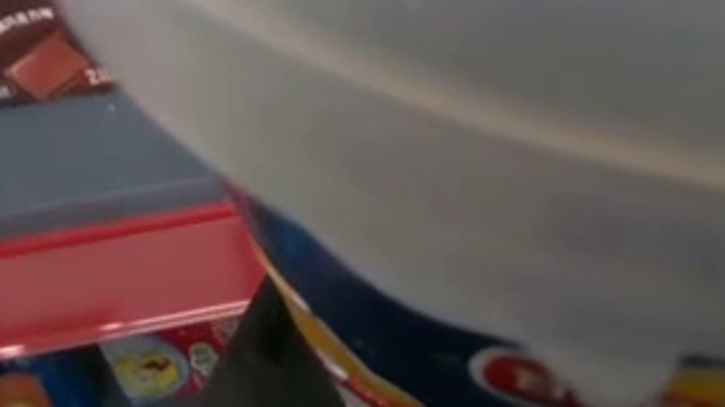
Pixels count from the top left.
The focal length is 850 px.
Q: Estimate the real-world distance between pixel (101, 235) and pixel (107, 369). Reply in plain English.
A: Measured in 3D, the distance from pixel (101, 235) to pixel (107, 369) is 41 cm.
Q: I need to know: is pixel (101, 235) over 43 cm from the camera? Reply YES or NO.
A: NO
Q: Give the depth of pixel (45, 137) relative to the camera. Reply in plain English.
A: The camera is separated from pixel (45, 137) by 32 cm.
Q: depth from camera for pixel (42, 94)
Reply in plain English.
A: The camera is separated from pixel (42, 94) by 33 cm.
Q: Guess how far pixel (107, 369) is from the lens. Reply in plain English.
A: The distance from the camera to pixel (107, 369) is 67 cm.
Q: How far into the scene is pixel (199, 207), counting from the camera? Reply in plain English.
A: From the lens, pixel (199, 207) is about 30 cm away.
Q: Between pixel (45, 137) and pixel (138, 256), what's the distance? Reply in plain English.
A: The real-world distance between pixel (45, 137) and pixel (138, 256) is approximately 6 cm.
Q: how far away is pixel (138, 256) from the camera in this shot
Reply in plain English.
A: From the viewpoint of this photo, pixel (138, 256) is 30 cm away.
